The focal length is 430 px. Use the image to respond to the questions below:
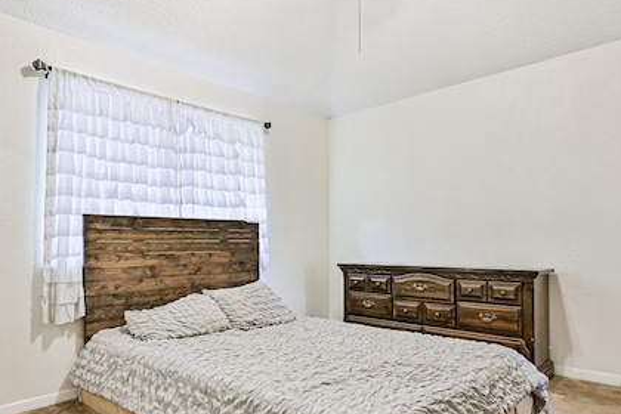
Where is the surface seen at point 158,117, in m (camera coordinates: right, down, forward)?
(-1.12, -0.65, 3.11)

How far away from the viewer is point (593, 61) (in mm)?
3446

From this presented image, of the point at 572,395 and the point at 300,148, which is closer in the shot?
the point at 572,395

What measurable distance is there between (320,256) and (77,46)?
2.87m

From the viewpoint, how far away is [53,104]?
2.52m

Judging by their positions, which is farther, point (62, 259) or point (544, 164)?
point (544, 164)

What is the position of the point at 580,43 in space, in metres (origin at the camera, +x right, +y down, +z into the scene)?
(1.83, -1.11, 3.42)

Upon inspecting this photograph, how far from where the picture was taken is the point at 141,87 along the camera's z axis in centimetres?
309

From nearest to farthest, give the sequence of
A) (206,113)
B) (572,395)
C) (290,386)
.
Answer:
(290,386) → (572,395) → (206,113)

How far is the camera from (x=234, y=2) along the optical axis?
2853mm

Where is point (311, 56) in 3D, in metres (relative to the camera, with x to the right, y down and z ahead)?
(-0.02, -1.19, 3.63)

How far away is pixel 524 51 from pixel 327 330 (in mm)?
2495

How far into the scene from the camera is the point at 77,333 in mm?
2547

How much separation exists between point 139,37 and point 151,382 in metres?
2.22

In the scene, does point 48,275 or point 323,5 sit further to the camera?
point 323,5

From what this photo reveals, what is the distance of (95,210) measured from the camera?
2.67 m

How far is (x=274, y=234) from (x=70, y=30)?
7.46 ft

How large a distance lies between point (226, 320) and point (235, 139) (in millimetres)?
1600

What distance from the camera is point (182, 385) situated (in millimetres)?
1809

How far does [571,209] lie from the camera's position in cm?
344

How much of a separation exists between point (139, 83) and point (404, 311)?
268 cm

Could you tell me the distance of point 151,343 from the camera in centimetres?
226

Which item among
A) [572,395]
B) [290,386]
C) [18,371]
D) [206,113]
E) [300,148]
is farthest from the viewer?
[300,148]
